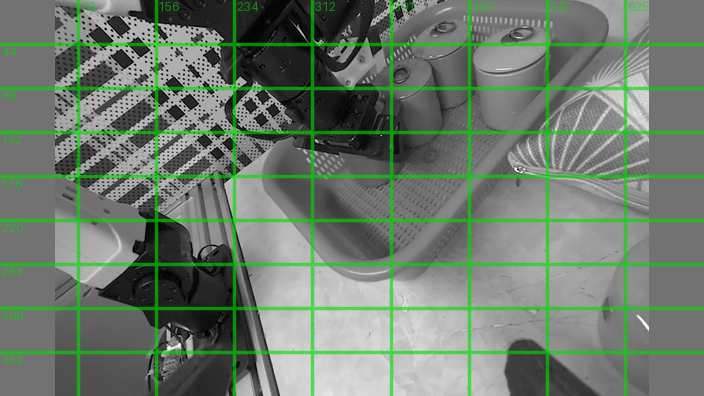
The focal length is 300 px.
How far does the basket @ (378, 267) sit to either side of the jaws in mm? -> 12 right
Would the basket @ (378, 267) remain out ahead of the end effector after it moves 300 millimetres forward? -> no
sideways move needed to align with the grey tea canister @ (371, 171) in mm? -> 10 right
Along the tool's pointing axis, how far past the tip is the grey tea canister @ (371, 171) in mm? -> 306
